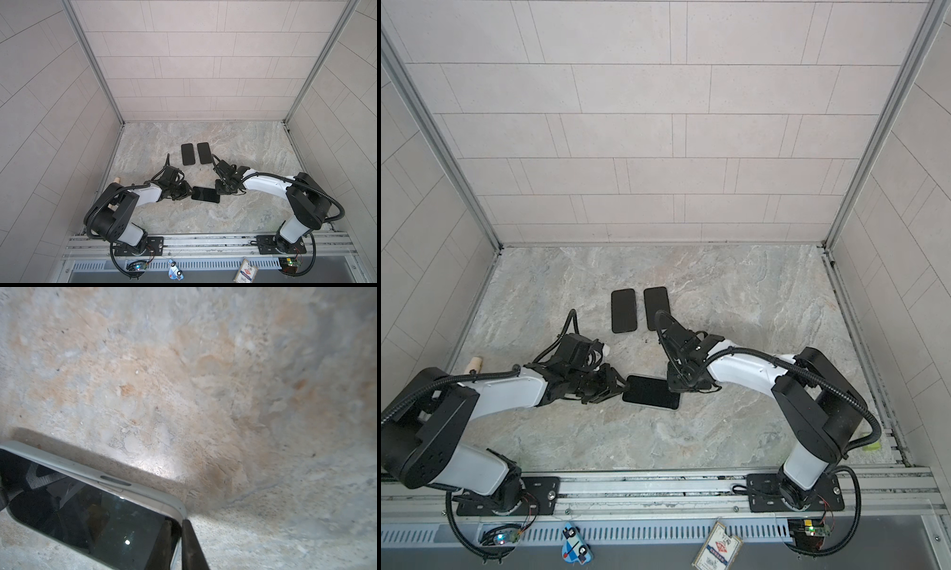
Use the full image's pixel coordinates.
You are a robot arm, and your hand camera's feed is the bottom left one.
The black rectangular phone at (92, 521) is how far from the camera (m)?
0.118
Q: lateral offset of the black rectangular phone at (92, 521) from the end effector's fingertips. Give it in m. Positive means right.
-0.059
